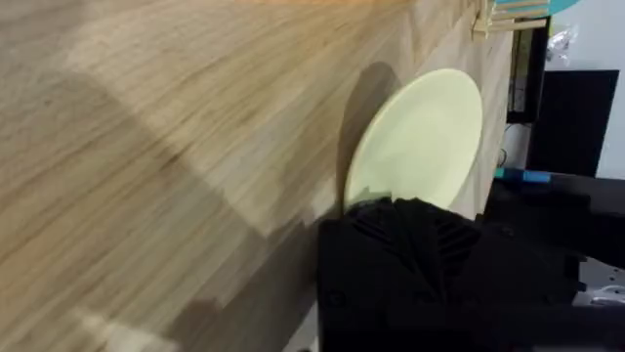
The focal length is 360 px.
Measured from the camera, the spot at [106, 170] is 8.1 centimeters away.
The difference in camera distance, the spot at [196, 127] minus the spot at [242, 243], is -2.3 centimeters.
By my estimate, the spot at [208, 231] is 11.0 centimeters from the camera.
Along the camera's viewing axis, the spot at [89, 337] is 8.3 centimeters out.
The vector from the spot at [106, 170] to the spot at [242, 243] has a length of 5.4 centimeters.
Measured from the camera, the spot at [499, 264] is 14.2 centimeters away.
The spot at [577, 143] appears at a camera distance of 210.8 centimeters.
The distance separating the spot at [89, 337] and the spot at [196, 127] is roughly 5.8 centimeters.
